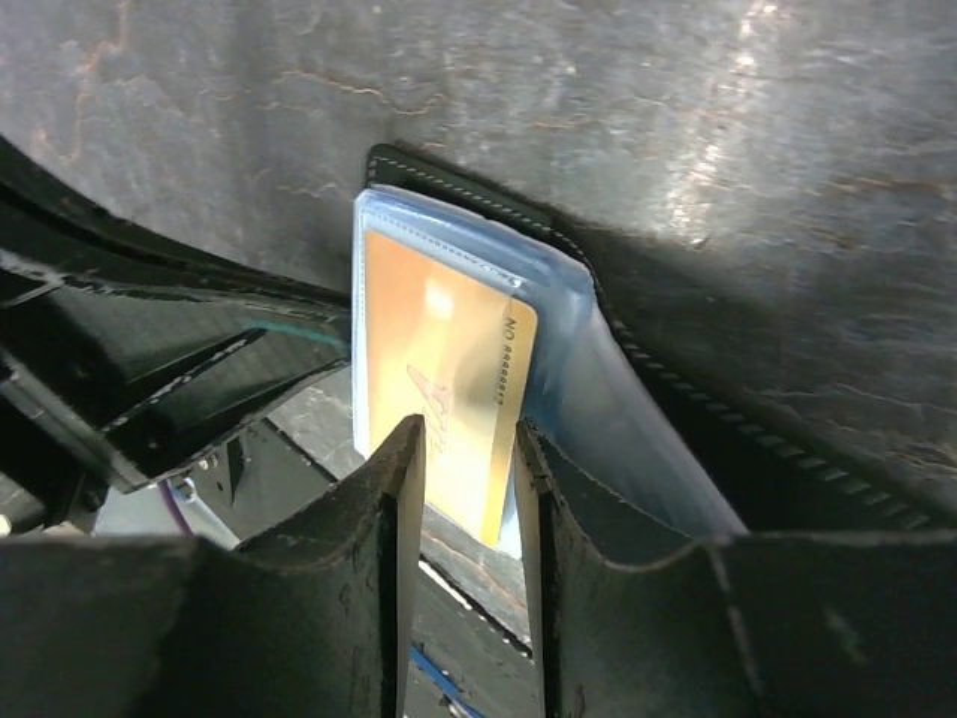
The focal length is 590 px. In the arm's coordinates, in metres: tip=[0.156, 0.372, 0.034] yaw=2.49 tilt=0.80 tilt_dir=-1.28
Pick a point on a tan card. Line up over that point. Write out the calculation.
Tan card: at (450, 340)
Going straight down, the gripper lands at: (475, 425)
Gap right in the picture ≈ -0.007 m
Gap up in the picture ≈ 0.022 m
Picture right, in the arm's axes = (cos(yaw), sin(yaw)) = (cos(2.49), sin(2.49)) = (-0.795, 0.606)
Picture up, in the arm's axes = (-sin(yaw), cos(yaw)) = (-0.606, -0.795)
Move = gap right · picture right + gap up · picture up = -0.007 · (-0.795, 0.606) + 0.022 · (-0.606, -0.795) = (-0.008, -0.022) m
Target = tip + move = (0.156, 0.372) + (-0.008, -0.022) = (0.148, 0.350) m
Distance to move = √((-0.008)² + (-0.022)²) = 0.023 m
Lined up already (within 0.02 m)? 0.023 ≥ 0.02, so no
